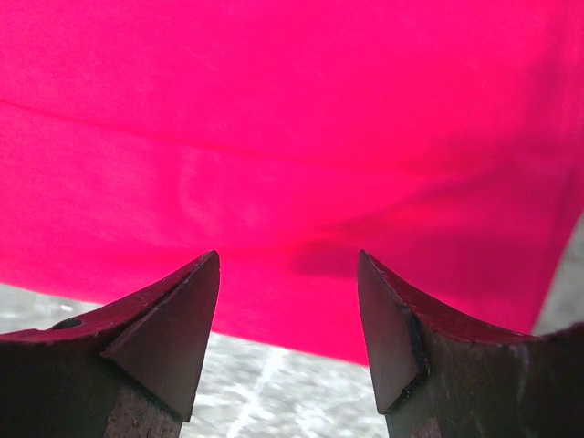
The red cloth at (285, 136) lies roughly 3 inches from the fingertips.
